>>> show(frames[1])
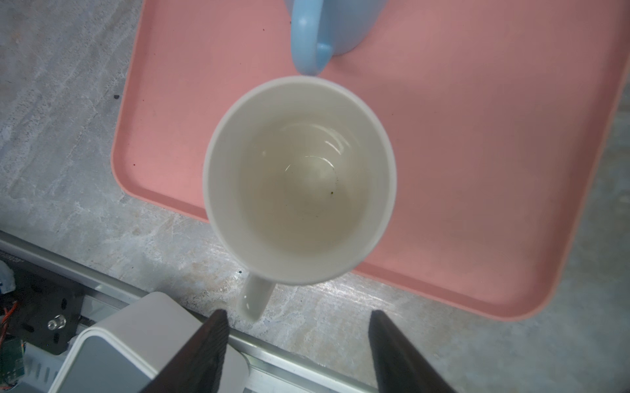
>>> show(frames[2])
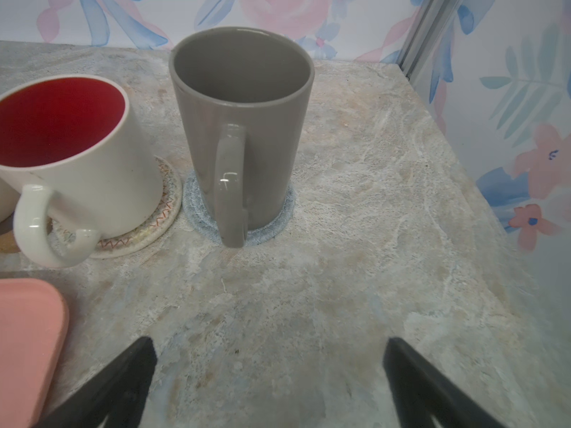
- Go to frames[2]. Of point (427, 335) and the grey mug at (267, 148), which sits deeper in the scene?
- point (427, 335)
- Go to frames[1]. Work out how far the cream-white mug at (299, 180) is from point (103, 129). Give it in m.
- approximately 0.208 metres
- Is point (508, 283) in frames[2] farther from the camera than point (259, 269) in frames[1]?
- yes
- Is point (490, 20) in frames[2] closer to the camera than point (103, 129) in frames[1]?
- no
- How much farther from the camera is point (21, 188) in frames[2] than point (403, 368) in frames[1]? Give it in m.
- 0.063 metres
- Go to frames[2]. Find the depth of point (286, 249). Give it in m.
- approximately 0.215 metres
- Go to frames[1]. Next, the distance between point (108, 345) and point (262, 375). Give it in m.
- approximately 0.126 metres
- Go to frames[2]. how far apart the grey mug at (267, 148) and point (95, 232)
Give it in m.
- approximately 0.141 metres
